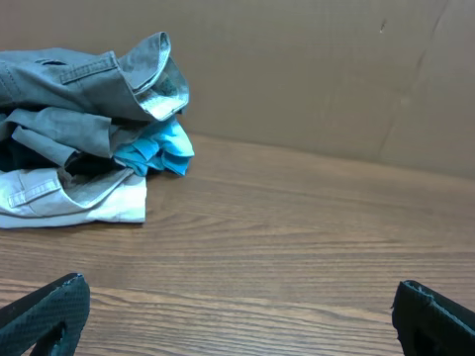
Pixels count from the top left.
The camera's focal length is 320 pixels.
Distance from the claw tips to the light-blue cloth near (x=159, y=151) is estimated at 0.369 m.
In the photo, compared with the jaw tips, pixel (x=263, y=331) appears lower.
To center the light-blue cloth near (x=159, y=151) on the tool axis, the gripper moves 0.115 m to the left and 0.088 m down.
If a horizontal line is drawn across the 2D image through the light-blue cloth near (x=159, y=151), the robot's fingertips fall below it.
